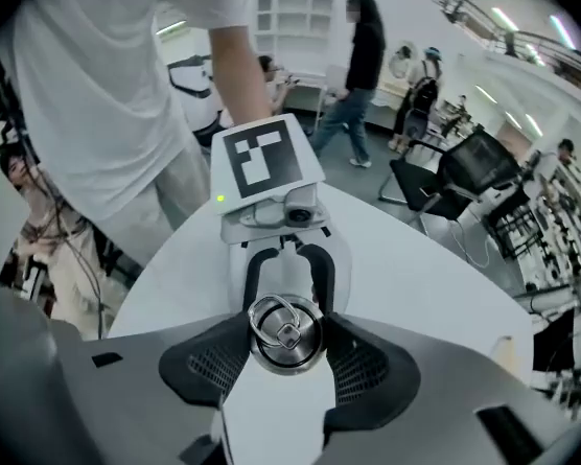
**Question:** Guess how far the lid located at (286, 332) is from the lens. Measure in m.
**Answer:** 0.087 meters.

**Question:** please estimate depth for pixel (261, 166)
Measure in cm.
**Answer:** 11.8 centimeters.

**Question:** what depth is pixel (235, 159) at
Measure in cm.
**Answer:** 11.4 centimeters.

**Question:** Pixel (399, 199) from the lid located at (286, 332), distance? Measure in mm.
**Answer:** 1720 millimeters.

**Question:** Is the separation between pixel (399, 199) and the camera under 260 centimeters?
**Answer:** Yes.

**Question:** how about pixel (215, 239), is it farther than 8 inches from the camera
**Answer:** Yes.

